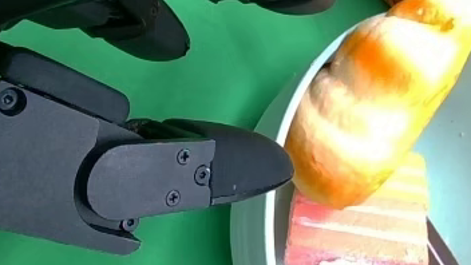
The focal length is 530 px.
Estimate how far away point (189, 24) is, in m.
0.300
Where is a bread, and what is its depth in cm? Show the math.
Pixel: (364, 110)
Endpoints: (335, 54), (430, 118)
Span in the image = √((430 − 335)² + (118 − 54)²) = 115 px
Real span ≈ 4.4 cm
Depth = focal length × real span ÷ span in the image = 530 × 4.4 ÷ 115 = 20.3 cm
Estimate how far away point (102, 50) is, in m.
0.272
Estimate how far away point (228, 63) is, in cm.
30.7
